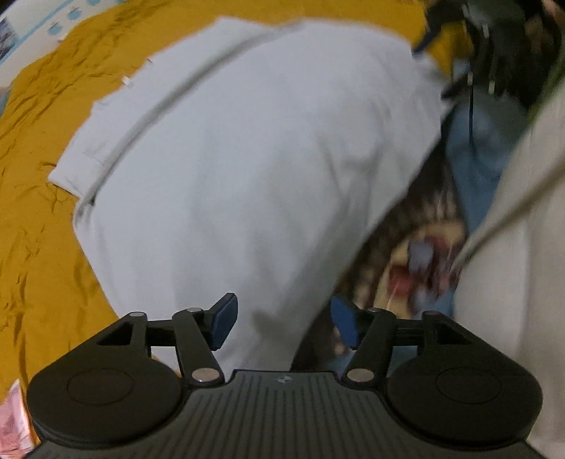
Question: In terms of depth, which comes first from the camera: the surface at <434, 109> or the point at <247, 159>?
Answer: the point at <247, 159>

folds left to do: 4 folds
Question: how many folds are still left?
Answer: there are 4 folds left to do.

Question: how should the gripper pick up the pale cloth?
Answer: pinch a loose edge gently

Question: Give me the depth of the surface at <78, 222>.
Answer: 0.25m

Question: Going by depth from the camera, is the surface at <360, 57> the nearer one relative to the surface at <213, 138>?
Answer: no

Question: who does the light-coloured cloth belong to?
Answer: can't tell from the photo

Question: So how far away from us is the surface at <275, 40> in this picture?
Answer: 0.34m

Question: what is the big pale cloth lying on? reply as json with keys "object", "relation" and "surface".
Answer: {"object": "pale cloth", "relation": "on", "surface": "patterned yellow fabric"}

